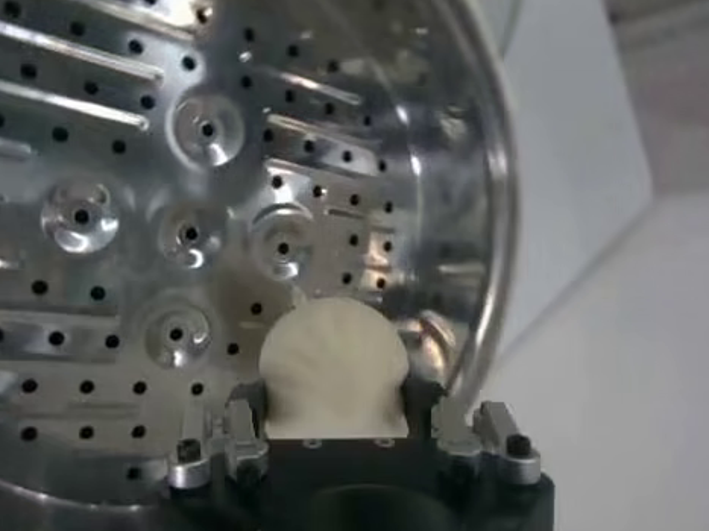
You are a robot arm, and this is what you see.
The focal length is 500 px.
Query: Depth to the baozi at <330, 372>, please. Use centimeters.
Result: 21.9 cm.
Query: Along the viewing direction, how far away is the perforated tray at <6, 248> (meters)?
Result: 0.204 m.
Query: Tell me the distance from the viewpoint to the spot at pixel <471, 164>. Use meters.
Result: 0.263 m.
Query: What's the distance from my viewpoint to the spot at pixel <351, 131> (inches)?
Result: 11.1 in.
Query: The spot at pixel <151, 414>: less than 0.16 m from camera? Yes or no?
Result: No.
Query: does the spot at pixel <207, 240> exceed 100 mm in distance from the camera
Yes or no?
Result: Yes.
